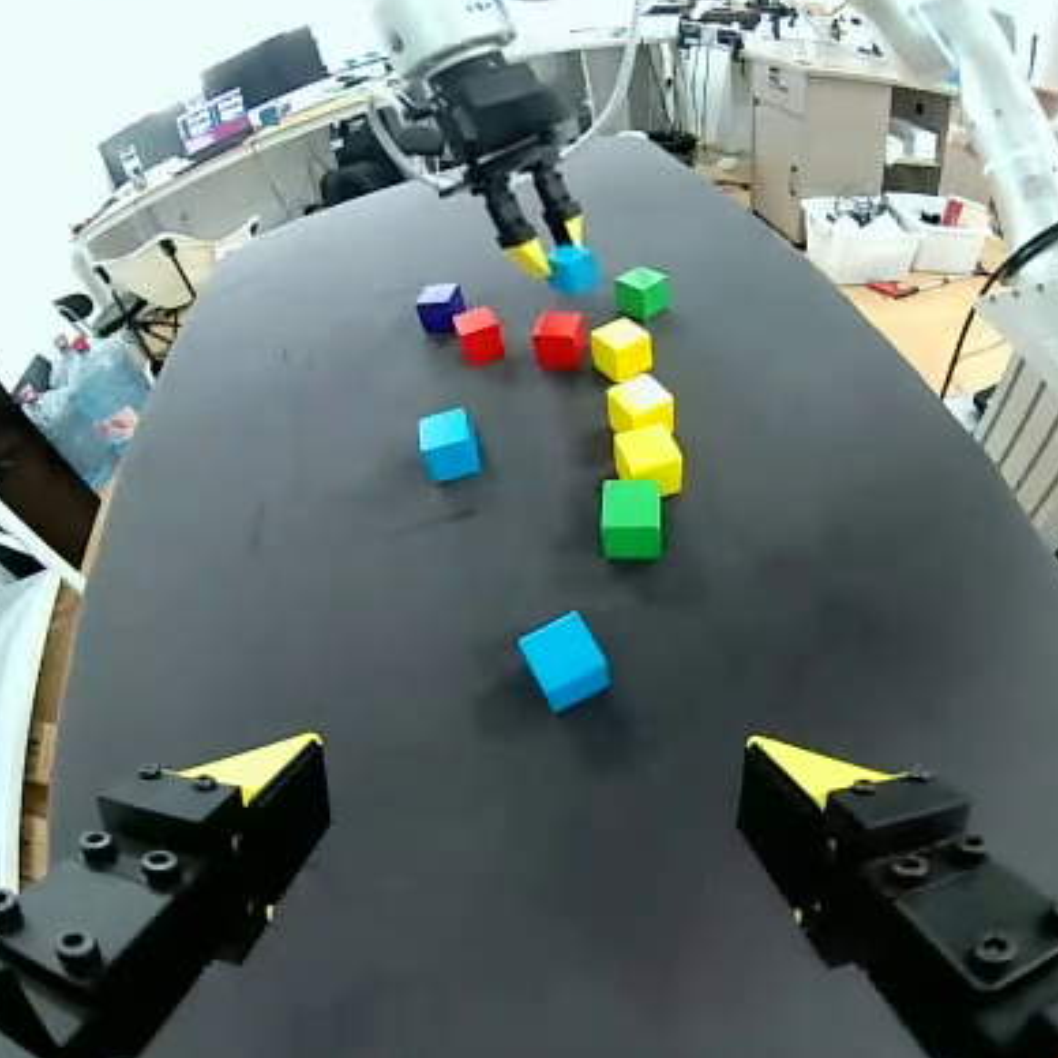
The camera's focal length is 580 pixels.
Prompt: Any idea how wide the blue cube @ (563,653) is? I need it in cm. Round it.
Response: 3 centimetres

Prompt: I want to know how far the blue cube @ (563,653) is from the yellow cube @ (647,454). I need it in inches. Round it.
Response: 5 inches

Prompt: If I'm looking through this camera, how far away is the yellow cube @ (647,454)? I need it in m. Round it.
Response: 0.31 metres

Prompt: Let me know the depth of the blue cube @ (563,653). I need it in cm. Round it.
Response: 25 centimetres

